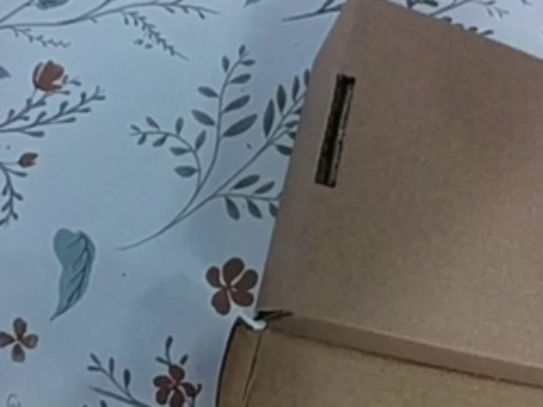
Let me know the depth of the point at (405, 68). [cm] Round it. 15 cm.
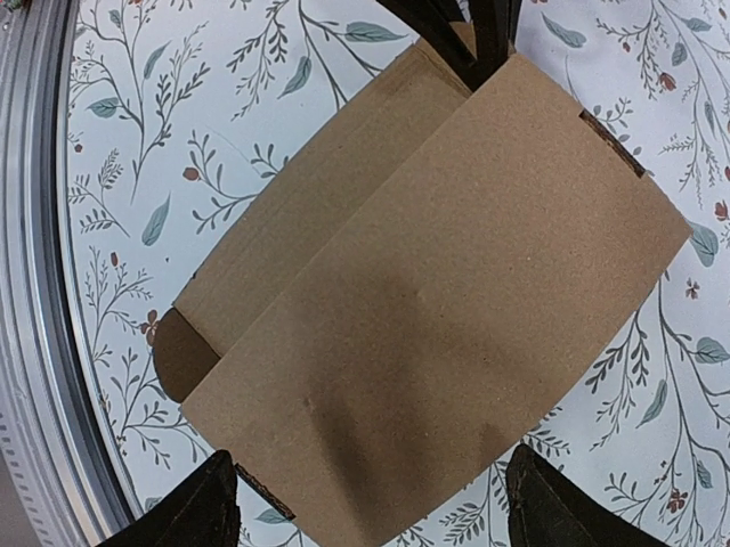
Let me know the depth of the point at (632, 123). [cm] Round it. 16 cm.
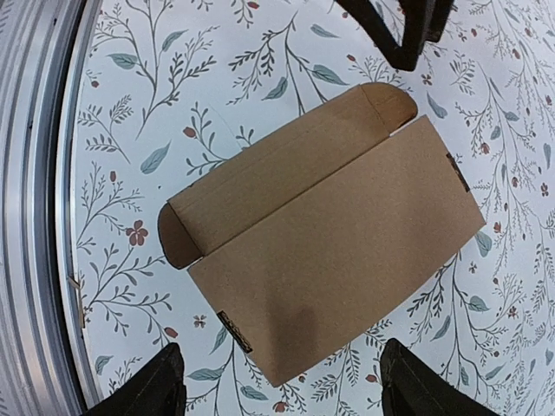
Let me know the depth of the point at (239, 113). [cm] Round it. 22 cm.
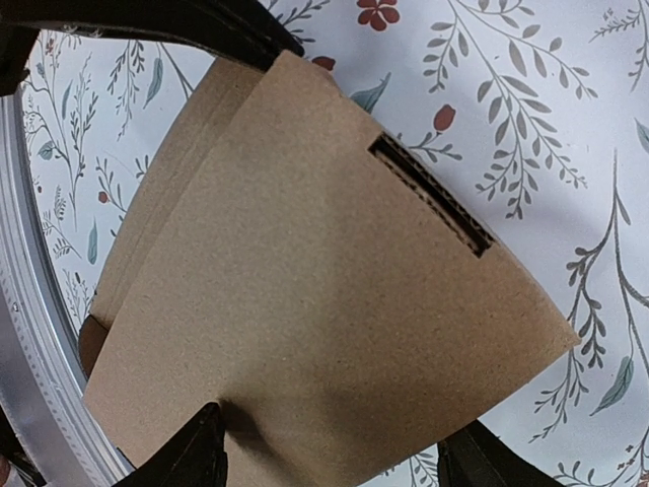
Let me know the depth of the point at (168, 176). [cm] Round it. 14 cm.
